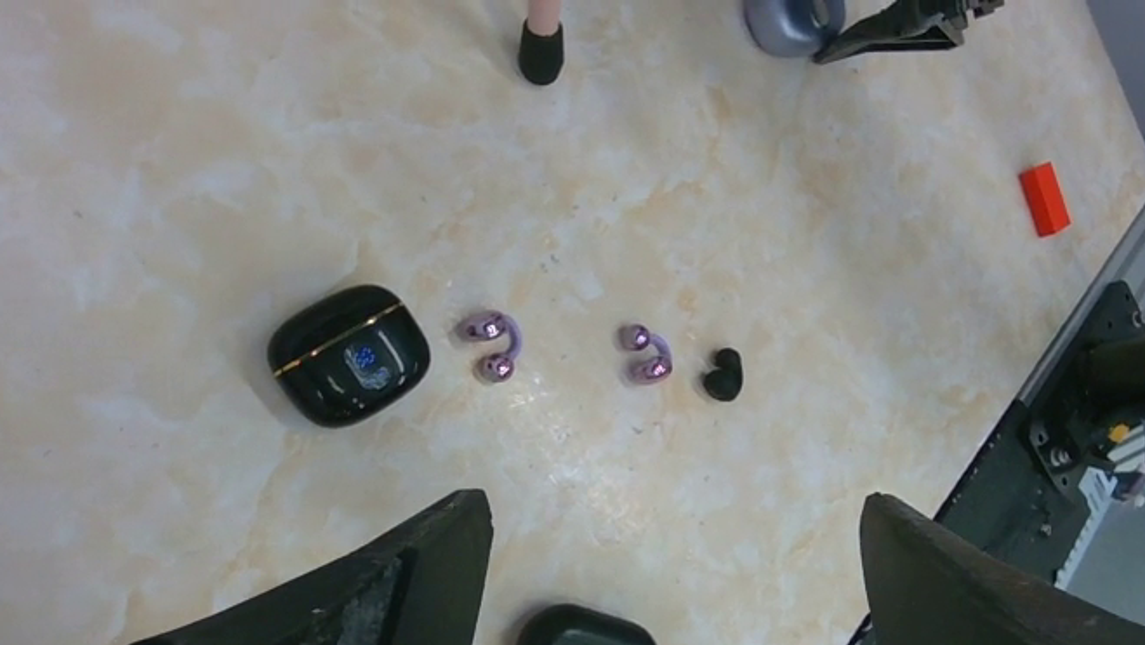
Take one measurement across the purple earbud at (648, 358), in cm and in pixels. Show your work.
Physical span ≈ 2.7 cm
Edges: (640, 326), (654, 382)
Span in the image = √((654 - 640)² + (382 - 326)²) = 58 px
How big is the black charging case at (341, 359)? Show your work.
Physical span ≈ 5.2 cm
Edges: (288, 394), (411, 315)
Span in the image = √((411 - 288)² + (394 - 315)²) = 146 px
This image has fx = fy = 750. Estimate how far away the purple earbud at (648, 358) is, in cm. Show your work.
Distance from the camera = focal length · physical span / span in the image = 750 · 2.7 / 58 = 34.9 cm
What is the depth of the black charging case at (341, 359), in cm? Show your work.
Distance from the camera = focal length · physical span / span in the image = 750 · 5.2 / 146 = 26.7 cm
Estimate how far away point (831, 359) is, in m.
0.434
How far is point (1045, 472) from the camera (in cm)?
53.1
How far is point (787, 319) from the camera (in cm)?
41.7
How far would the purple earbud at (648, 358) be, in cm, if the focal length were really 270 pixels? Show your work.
Distance from the camera = focal length · physical span / span in the image = 270 · 2.7 / 58 = 12.6 cm
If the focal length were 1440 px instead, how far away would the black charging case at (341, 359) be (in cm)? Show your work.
Distance from the camera = focal length · physical span / span in the image = 1440 · 5.2 / 146 = 51.3 cm
